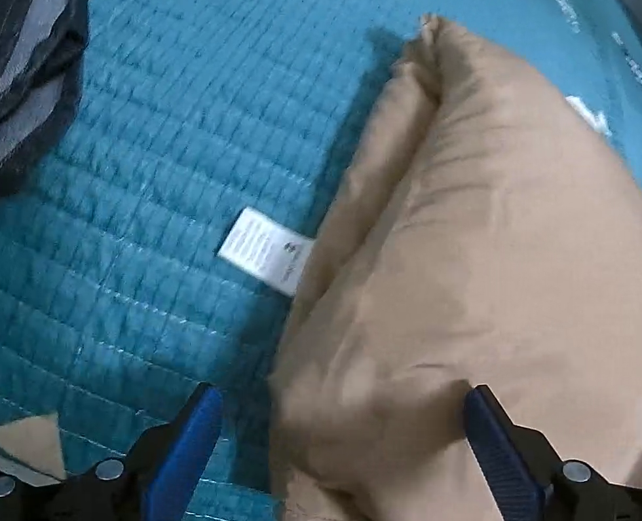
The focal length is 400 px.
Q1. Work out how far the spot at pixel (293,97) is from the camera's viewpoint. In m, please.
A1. 0.190

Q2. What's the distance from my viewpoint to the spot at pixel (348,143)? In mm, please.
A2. 199

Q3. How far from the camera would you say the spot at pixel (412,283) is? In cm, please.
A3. 13.4

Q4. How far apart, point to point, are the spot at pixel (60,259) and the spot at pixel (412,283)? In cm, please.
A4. 13.1

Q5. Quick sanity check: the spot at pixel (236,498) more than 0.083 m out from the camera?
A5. Yes

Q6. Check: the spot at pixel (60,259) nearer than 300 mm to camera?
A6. Yes

